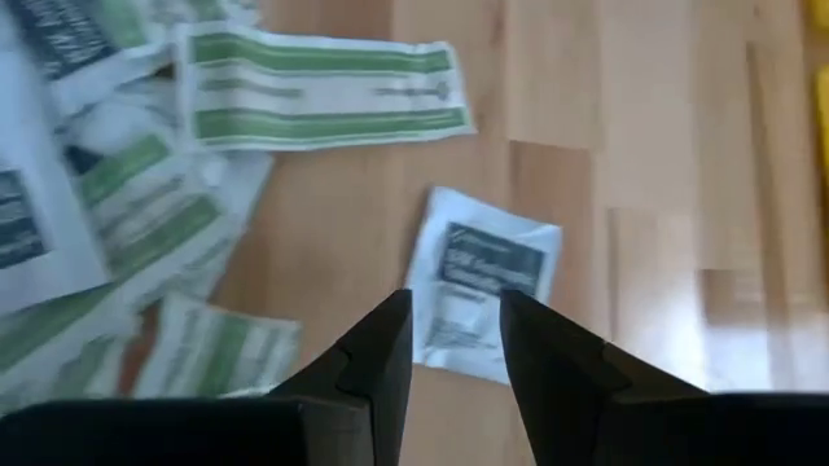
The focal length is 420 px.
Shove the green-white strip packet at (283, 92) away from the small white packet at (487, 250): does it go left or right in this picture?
Left.
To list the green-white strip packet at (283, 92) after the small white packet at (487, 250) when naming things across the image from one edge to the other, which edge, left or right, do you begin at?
Right.
